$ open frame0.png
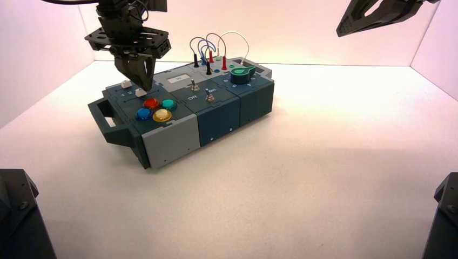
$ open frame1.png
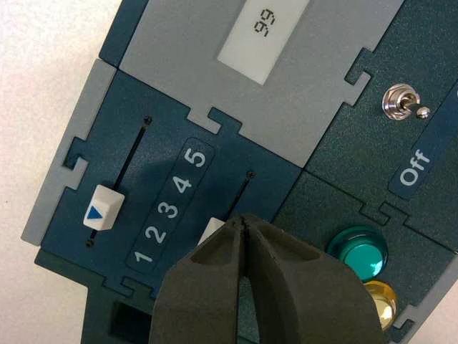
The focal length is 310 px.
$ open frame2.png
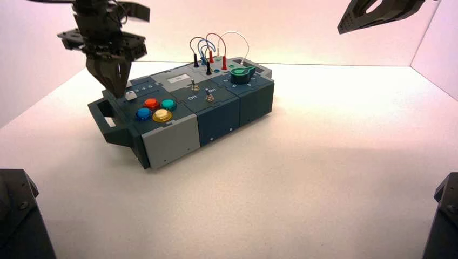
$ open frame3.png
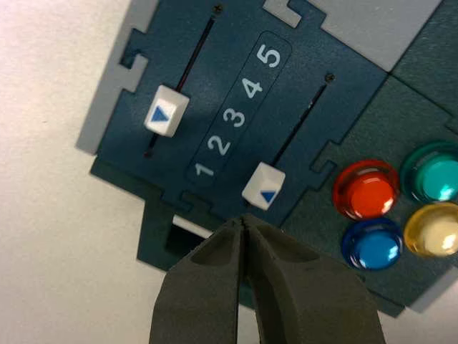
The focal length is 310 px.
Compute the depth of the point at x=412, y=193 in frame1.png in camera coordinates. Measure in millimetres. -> 161
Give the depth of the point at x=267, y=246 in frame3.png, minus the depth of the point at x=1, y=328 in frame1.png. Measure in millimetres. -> -168
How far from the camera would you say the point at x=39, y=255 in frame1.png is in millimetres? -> 158
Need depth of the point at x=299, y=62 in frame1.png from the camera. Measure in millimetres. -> 145
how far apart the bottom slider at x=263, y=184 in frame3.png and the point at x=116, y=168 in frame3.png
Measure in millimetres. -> 73
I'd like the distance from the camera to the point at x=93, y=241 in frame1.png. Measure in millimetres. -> 158
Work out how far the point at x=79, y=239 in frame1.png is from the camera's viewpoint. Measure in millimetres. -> 157
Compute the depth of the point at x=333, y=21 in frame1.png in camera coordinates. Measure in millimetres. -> 142
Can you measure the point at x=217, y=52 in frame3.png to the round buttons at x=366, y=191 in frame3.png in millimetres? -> 95
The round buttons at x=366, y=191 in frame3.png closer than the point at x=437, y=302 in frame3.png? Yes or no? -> Yes.
